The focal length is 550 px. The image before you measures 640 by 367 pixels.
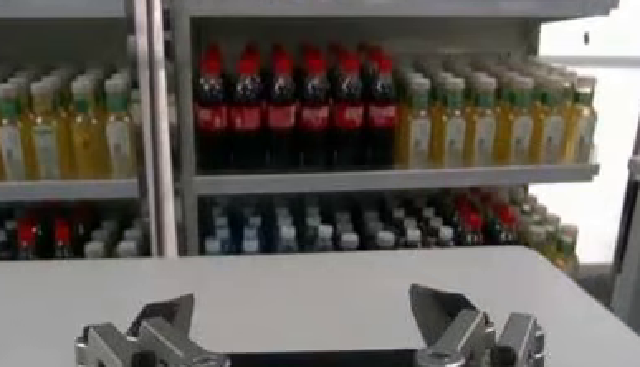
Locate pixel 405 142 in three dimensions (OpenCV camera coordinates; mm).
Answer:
(181, -86, 1179)

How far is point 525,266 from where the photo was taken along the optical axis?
60.7 centimetres

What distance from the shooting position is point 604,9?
1.164m

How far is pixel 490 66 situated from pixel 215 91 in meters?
0.654

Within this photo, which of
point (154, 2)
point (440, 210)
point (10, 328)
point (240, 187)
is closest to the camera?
point (10, 328)

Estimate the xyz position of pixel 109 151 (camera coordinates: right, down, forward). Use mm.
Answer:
(-431, -66, 1101)

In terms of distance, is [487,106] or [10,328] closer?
[10,328]

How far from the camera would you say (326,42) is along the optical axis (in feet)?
4.665

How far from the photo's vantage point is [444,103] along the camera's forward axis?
3.854 ft

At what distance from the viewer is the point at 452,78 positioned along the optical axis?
3.840 ft

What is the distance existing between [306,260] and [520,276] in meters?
0.226

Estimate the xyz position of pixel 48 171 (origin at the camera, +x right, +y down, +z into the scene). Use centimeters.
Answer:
(-55.3, -2.5, 108.7)

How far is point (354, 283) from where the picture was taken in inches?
21.98

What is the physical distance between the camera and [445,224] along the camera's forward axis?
1306mm

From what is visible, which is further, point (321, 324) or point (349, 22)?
point (349, 22)

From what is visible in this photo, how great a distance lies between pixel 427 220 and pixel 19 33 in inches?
43.07

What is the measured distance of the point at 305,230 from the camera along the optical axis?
4.065 feet

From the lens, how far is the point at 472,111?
1.177 m

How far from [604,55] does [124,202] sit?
4.917ft

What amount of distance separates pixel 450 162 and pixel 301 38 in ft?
1.667

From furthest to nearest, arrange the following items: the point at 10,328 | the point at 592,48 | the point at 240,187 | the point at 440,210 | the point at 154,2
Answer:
the point at 592,48
the point at 440,210
the point at 240,187
the point at 154,2
the point at 10,328

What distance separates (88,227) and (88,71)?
34.9 cm

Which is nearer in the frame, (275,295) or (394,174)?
(275,295)
